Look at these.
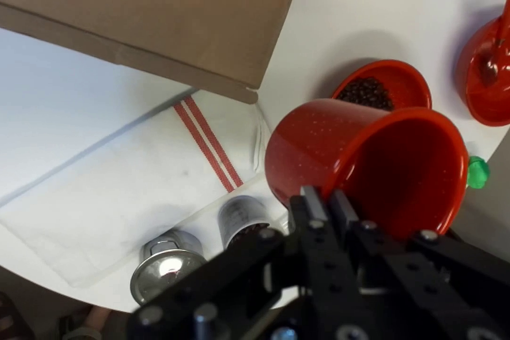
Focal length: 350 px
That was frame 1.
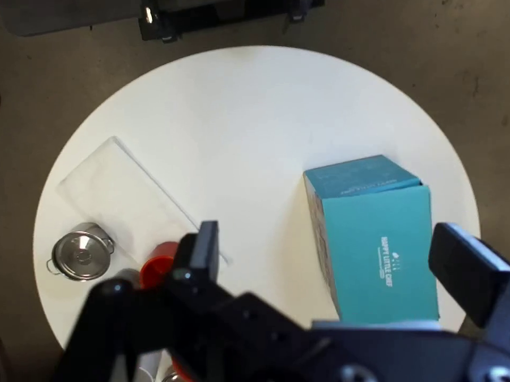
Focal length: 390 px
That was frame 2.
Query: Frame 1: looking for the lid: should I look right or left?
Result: left
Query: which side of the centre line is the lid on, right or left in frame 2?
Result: left
